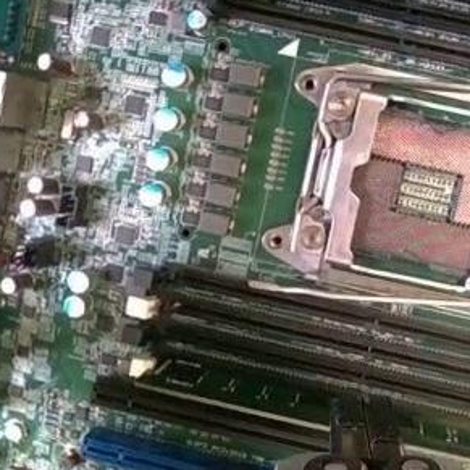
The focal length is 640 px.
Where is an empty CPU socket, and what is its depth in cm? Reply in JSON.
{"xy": [422, 186], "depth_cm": 21.8}
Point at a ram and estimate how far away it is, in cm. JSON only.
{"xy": [228, 404], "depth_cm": 20.0}
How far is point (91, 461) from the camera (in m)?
0.24
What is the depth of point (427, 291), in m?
0.22
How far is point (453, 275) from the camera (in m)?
0.22
